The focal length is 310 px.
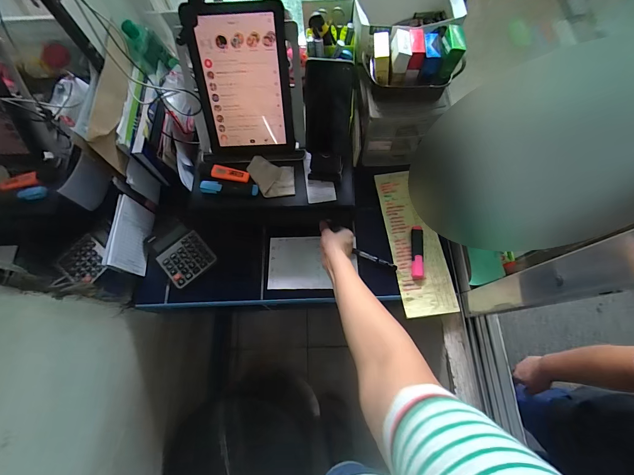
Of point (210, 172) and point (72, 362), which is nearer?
point (72, 362)

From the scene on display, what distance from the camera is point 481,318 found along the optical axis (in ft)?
2.116

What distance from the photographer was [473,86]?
0.685 metres

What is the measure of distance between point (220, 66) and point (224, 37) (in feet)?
0.154

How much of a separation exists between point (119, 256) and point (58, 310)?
14.8 cm

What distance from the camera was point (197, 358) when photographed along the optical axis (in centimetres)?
100.4

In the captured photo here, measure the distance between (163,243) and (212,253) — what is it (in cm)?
11.0

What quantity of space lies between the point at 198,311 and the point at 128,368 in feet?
1.071

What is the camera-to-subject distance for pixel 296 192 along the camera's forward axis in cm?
62.7

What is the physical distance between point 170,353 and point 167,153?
51.2 centimetres

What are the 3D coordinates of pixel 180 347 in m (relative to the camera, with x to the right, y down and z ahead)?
(-0.382, 0.307, 0.859)

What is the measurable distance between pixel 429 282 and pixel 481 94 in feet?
1.382

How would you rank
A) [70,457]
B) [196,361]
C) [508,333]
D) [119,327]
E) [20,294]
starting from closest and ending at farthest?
[20,294]
[70,457]
[119,327]
[196,361]
[508,333]

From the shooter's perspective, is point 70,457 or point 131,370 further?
point 131,370

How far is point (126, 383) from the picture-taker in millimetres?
640

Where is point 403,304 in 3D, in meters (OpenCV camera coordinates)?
(0.179, 0.140, 0.638)

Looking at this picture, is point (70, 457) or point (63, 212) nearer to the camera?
point (70, 457)

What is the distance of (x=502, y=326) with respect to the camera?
1671 millimetres

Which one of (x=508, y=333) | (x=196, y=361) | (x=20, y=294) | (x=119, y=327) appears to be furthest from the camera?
(x=508, y=333)

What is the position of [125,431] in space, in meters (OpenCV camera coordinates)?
(-0.396, 0.401, 0.636)

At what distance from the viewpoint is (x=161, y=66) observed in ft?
2.286

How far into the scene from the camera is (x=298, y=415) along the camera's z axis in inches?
49.85

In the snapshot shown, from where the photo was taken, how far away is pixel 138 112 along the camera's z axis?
653mm
